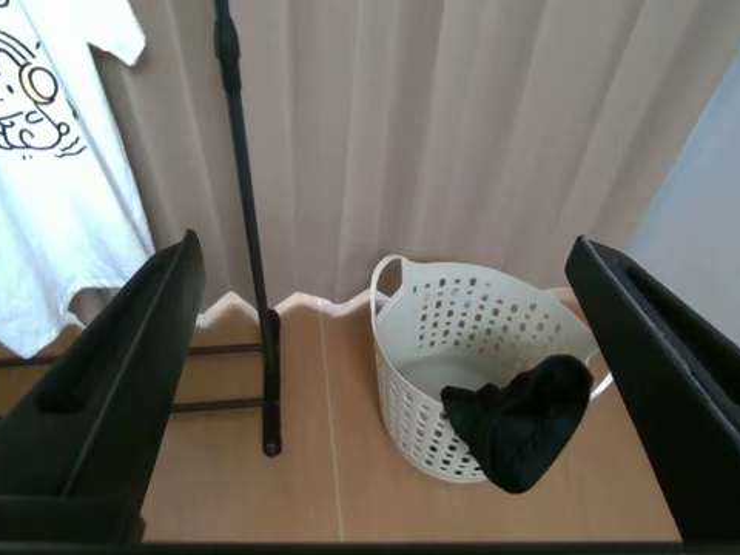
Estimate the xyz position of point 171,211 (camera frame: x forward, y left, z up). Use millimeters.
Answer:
(1094, 436, 145)

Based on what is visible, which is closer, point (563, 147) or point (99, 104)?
point (99, 104)

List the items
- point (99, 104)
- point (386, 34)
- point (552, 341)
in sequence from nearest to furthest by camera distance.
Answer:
1. point (99, 104)
2. point (386, 34)
3. point (552, 341)

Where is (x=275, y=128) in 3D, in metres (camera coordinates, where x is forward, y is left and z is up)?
(1.051, 0.199, 0.312)

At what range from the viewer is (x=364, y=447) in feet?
3.769

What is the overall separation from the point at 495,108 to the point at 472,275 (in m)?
0.356

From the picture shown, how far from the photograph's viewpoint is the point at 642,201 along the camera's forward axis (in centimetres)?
127.8

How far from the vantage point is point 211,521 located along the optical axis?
3.312 feet

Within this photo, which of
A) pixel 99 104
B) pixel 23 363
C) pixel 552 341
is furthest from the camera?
pixel 23 363

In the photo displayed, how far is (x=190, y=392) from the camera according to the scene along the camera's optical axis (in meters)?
1.213

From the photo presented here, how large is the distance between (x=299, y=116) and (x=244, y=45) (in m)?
0.191

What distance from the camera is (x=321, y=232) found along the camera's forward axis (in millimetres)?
1250

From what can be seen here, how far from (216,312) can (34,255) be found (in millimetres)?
579

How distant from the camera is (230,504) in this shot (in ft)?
3.402

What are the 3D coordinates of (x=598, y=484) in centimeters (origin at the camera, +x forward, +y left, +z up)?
(112.8, -50.5, -45.8)

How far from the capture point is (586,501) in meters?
1.097

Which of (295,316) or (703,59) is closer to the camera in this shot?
(703,59)

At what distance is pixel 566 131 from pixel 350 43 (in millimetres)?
522

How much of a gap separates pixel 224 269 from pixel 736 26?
122.8cm

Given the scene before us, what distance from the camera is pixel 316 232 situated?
125.8cm

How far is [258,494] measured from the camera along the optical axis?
105.7cm

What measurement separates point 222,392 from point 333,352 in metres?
0.299
